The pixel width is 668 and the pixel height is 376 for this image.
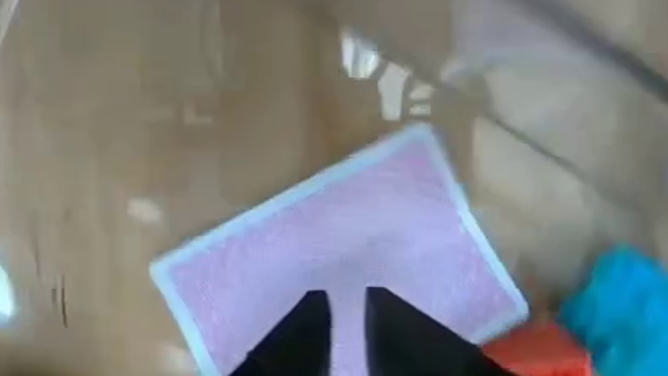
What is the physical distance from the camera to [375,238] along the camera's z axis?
155mm

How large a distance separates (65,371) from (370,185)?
0.111 meters

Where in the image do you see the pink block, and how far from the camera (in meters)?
(340, 258), 0.156 meters

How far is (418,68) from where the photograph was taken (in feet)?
0.468

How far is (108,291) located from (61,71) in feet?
0.207

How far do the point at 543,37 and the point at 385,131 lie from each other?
0.153ft

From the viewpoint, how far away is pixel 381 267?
158 mm

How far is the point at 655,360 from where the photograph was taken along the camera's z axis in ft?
0.507

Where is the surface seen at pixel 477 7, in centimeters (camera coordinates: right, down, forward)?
(3.6, -4.5, 13.9)

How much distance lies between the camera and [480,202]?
6.12 inches

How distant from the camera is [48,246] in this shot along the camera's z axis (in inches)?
5.79

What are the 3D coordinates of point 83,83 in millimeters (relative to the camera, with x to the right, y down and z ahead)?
(-65, -27, 136)

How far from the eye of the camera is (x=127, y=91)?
0.137m

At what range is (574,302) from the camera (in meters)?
0.163

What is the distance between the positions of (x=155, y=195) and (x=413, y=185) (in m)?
0.072
